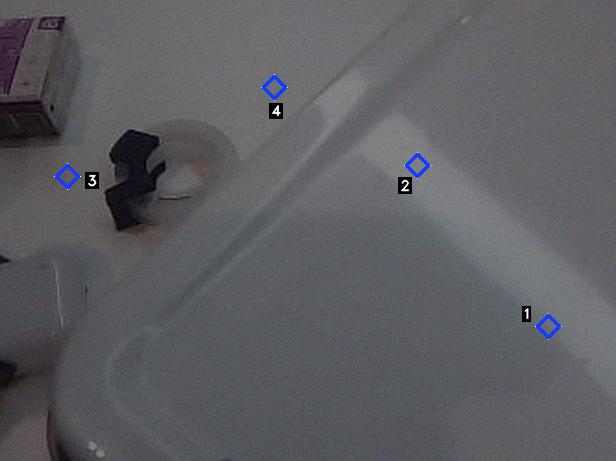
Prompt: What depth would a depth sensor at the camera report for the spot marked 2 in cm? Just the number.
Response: 14.0

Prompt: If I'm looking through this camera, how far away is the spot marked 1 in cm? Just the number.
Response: 12.3

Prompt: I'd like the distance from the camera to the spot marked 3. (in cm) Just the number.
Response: 35.9

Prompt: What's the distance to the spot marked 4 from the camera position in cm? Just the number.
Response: 37.8

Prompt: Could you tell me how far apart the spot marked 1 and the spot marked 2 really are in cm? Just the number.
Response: 3.4

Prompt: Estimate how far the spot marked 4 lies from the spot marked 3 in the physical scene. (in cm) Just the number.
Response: 9.8

